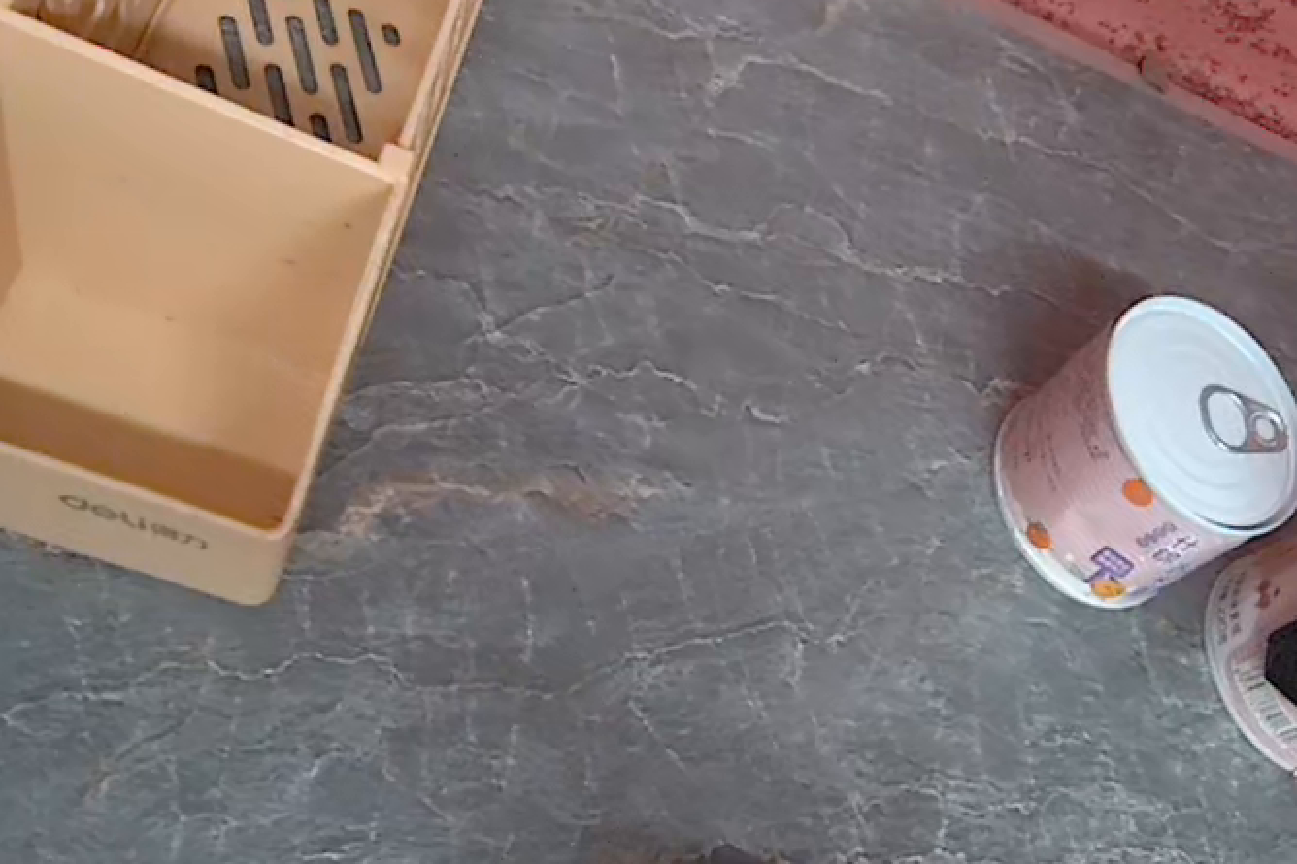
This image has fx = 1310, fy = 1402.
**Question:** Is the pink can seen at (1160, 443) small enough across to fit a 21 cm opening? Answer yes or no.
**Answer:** Yes

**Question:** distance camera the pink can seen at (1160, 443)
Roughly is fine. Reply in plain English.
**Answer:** From where the picture was taken, the pink can seen at (1160, 443) is about 39 cm away.

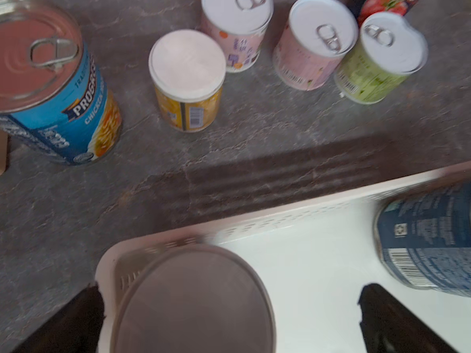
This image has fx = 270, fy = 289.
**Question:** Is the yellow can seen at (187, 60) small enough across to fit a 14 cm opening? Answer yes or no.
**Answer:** Yes

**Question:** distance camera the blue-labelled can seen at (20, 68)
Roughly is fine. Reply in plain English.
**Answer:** From where the picture was taken, the blue-labelled can seen at (20, 68) is about 17 cm away.

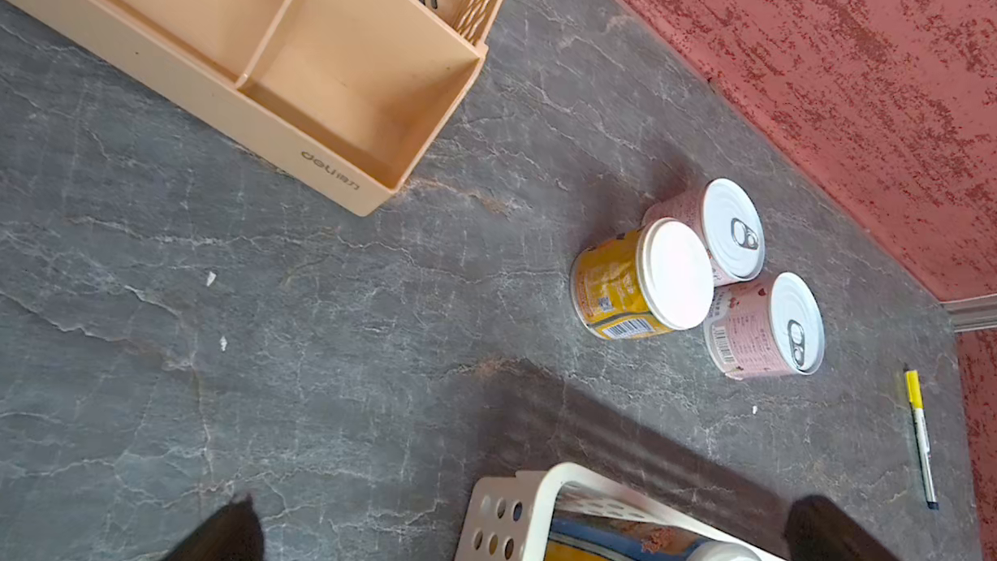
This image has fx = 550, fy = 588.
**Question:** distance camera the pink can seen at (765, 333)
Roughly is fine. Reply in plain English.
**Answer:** From where the picture was taken, the pink can seen at (765, 333) is about 42 cm away.

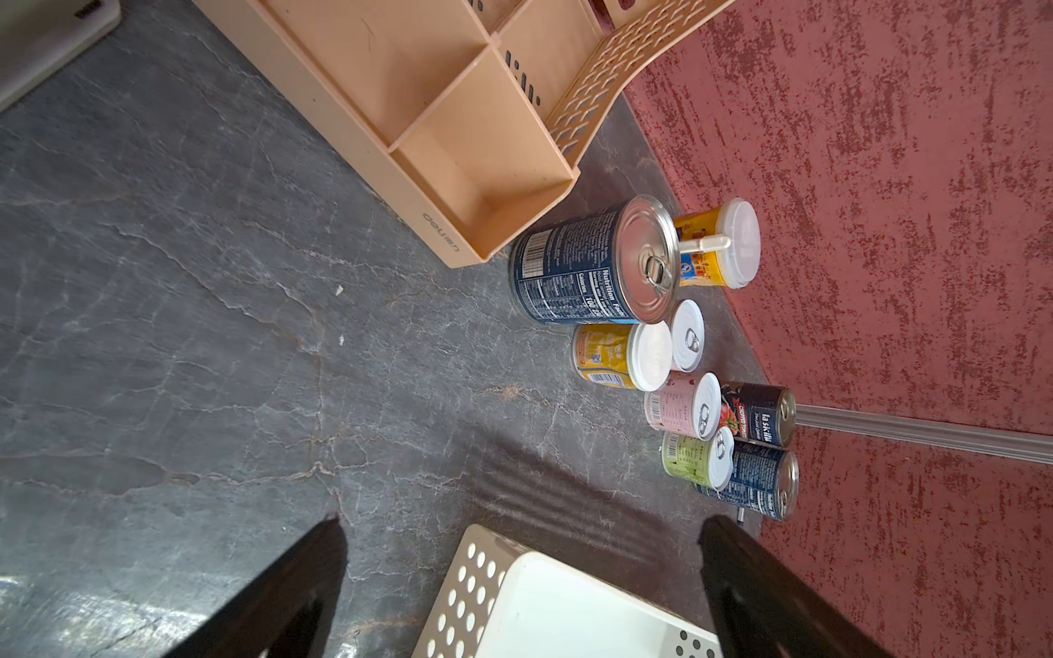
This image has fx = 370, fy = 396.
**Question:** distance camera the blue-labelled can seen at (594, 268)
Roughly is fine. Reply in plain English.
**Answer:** From where the picture was taken, the blue-labelled can seen at (594, 268) is about 25 cm away.

